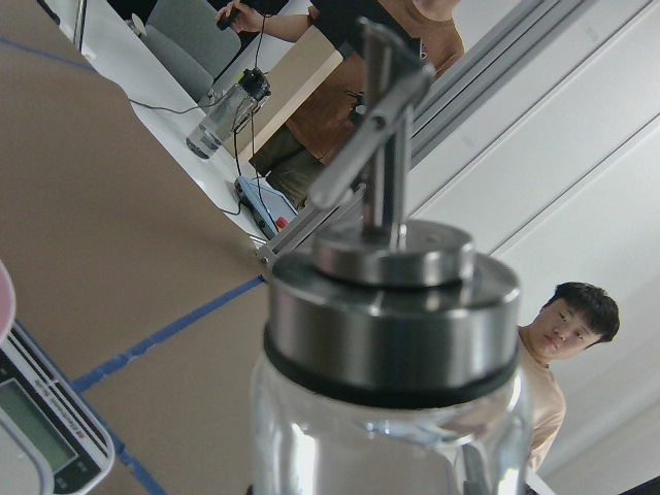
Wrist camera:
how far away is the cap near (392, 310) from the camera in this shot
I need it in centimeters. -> 16.1 cm from the camera.
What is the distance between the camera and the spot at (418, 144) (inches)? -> 23.6 in from the camera.
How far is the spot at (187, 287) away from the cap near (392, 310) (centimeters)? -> roughly 36.6 cm
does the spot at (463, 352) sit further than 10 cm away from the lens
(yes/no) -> Yes.
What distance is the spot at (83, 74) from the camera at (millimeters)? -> Maybe 659 mm.
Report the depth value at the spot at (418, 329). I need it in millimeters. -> It's roughly 159 mm from the lens.
